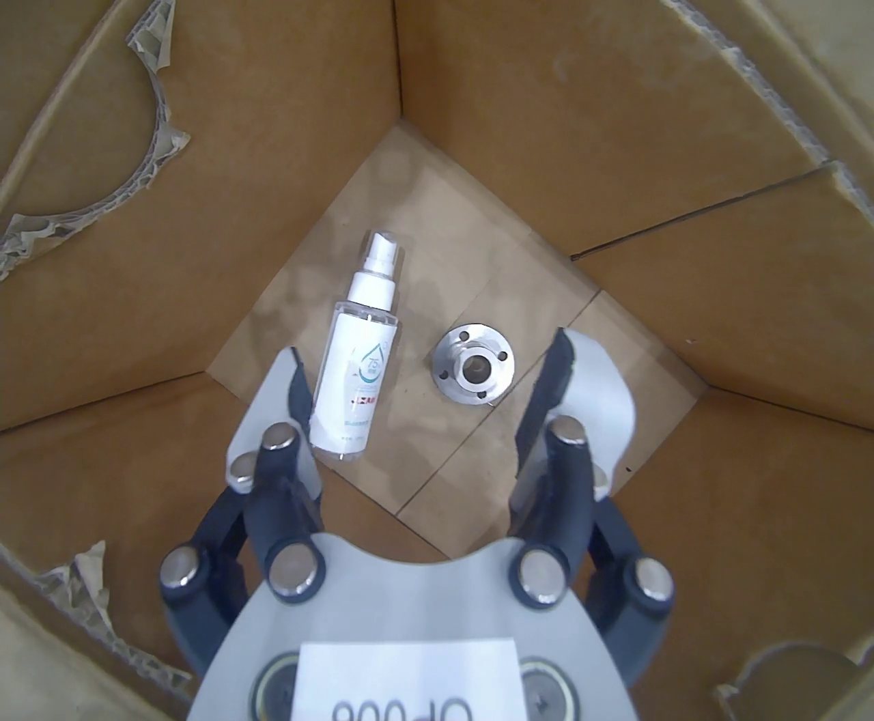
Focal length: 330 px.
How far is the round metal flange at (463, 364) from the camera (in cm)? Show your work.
Actual span ≈ 5.5 cm
Edge pixels: (432, 364), (514, 364)
Span in the image = 514 - 432 = 82 px
Distance from the camera = focal length * actual span / span in the image = 330 * 5.5 / 82 = 22.1 cm
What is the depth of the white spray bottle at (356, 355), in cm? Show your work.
Actual span ≈ 13.5 cm
Edge pixels: (332, 457), (386, 232)
Span in the image = sqrt((386 - 332)^2 + (457 - 232)^2) = 231 px
Distance from the camera = focal length * actual span / span in the image = 330 * 13.5 / 231 = 19.3 cm
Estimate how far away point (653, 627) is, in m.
0.059
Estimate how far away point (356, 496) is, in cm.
22.8
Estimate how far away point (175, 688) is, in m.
0.087
